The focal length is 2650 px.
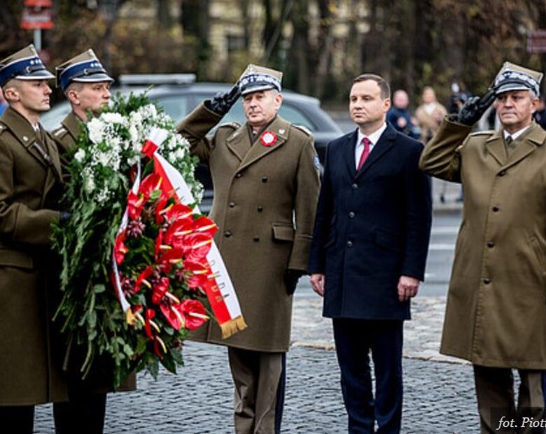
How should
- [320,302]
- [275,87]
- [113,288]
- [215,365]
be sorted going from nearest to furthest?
[113,288]
[275,87]
[215,365]
[320,302]

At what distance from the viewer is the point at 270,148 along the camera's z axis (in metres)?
14.6

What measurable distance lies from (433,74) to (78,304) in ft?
168

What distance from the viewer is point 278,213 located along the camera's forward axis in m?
14.6

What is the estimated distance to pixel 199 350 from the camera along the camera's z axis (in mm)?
20617

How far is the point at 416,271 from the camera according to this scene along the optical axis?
13.9 meters

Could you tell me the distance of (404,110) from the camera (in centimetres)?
4204

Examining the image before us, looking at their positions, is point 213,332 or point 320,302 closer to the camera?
point 213,332

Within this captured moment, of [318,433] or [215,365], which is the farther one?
[215,365]

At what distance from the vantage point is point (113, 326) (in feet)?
39.8

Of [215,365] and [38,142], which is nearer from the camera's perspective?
[38,142]

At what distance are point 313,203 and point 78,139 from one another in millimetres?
2249

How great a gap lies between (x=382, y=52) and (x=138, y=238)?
53.3 m

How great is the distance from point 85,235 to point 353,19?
62296mm

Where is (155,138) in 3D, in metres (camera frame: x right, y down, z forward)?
(-0.56, -0.37, 12.59)

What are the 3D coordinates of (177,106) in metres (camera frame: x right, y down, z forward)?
(-1.24, -1.43, 34.36)

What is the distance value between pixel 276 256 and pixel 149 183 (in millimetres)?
2278

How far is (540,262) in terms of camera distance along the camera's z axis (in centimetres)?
1341

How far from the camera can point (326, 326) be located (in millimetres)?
22479

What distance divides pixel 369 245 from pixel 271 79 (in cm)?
111

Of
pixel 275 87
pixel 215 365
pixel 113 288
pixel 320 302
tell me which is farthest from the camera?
pixel 320 302

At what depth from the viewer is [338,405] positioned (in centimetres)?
1678

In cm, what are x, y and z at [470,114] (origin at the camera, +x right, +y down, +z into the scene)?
(101, -53, 1359)
